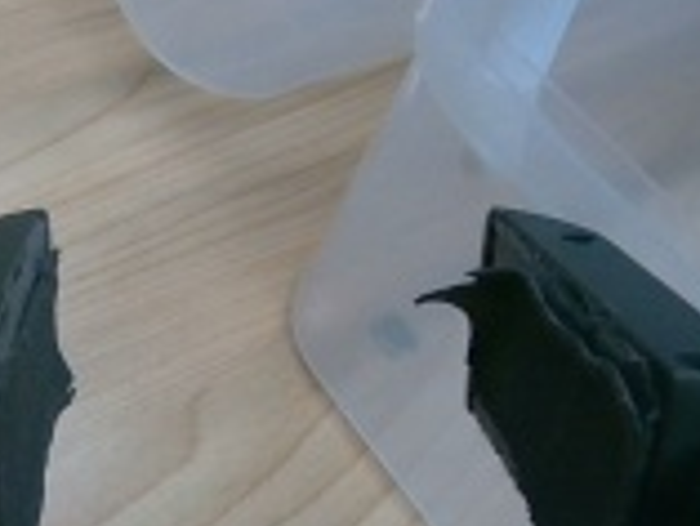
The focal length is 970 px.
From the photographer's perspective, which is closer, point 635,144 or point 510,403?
point 510,403

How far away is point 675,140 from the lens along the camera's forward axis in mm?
355

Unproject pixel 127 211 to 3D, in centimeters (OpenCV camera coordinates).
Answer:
(-5.9, -1.4, 25.0)

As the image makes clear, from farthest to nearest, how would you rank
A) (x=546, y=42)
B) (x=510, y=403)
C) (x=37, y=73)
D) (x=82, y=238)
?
(x=37, y=73) → (x=82, y=238) → (x=546, y=42) → (x=510, y=403)

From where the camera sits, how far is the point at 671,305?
3.74 inches

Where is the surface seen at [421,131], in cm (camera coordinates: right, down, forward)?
(1.3, -2.5, 18.8)

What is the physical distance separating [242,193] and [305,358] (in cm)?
5.5

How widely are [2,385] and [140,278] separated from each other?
0.534 ft

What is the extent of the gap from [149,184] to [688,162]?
191mm

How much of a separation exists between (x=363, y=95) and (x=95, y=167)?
9.4 cm

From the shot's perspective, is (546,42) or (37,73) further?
(37,73)

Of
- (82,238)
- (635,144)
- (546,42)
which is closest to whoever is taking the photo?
(546,42)

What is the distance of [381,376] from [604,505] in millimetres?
138

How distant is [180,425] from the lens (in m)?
0.219

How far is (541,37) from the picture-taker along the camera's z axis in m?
0.170

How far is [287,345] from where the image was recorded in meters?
0.243

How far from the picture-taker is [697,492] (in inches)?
3.37

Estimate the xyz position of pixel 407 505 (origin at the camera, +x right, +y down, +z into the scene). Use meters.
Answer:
(0.013, 0.057, 0.229)

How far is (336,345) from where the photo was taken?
9.08 inches

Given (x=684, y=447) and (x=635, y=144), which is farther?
(x=635, y=144)

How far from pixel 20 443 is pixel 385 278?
0.434 ft

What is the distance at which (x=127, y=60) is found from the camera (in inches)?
11.23

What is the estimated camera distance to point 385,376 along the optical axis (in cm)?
22.5
